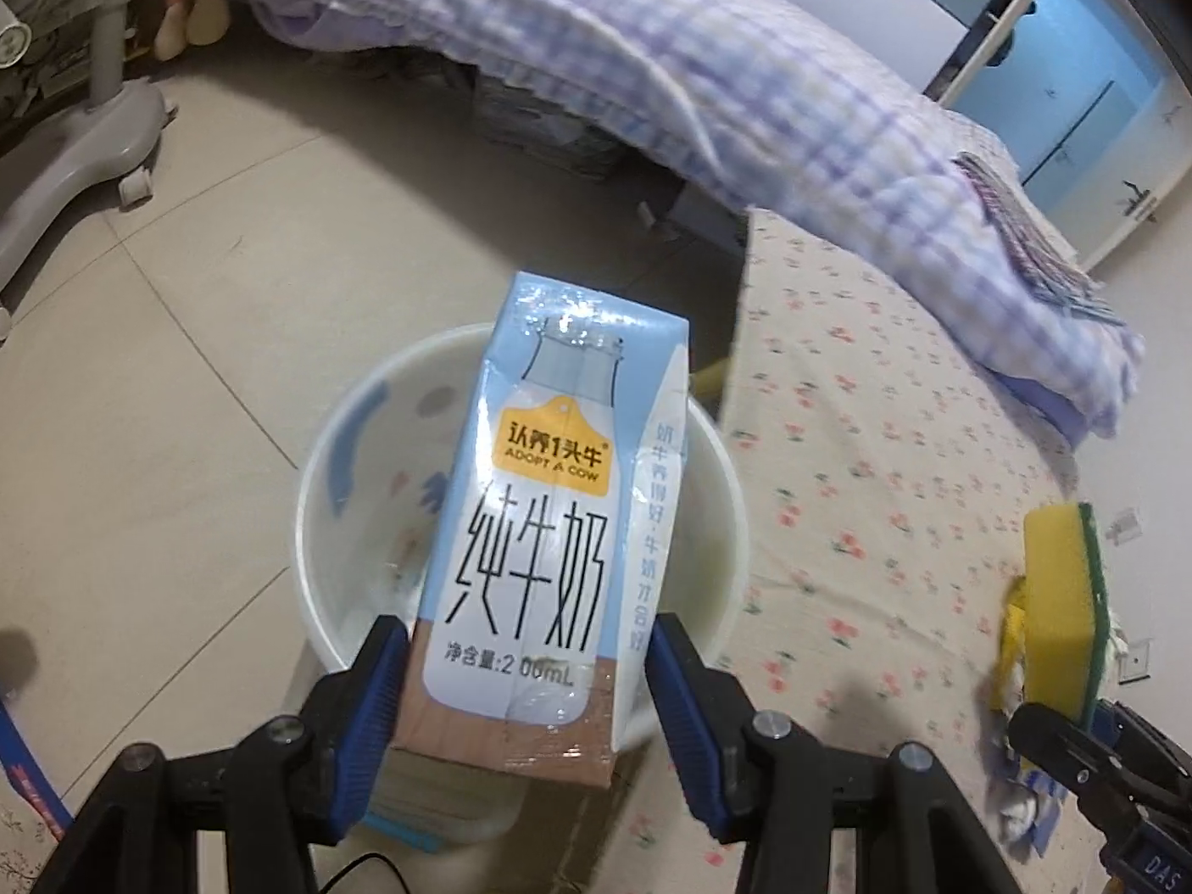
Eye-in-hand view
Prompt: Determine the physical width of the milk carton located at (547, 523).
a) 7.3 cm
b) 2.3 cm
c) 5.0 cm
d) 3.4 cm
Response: c

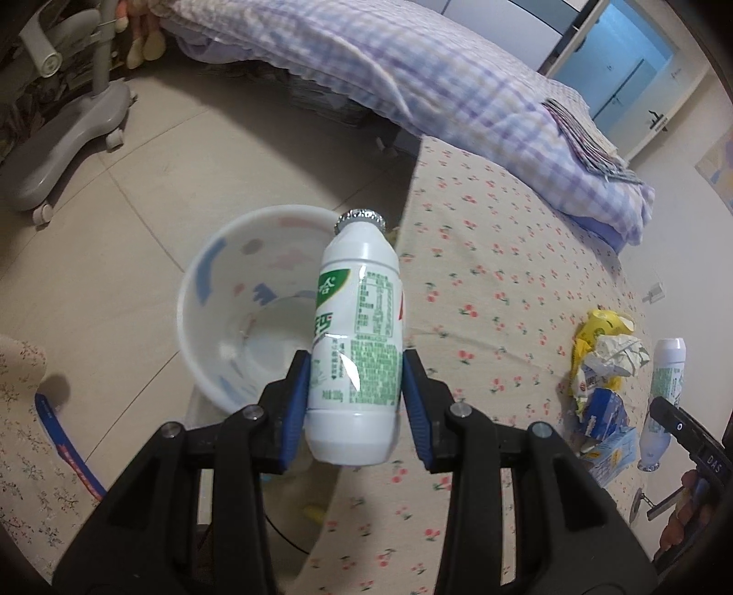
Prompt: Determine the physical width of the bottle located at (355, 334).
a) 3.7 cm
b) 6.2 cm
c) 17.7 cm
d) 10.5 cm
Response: a

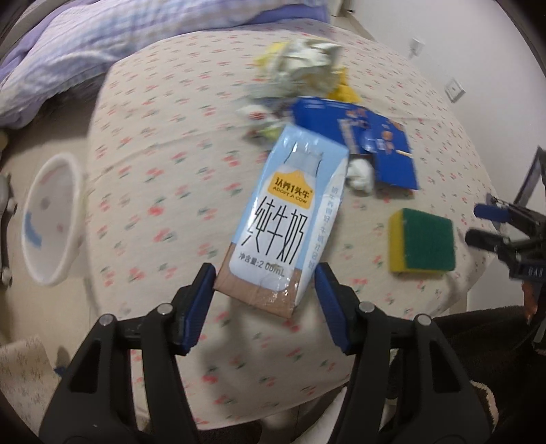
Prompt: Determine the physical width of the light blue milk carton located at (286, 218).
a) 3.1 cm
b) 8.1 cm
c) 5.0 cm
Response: c

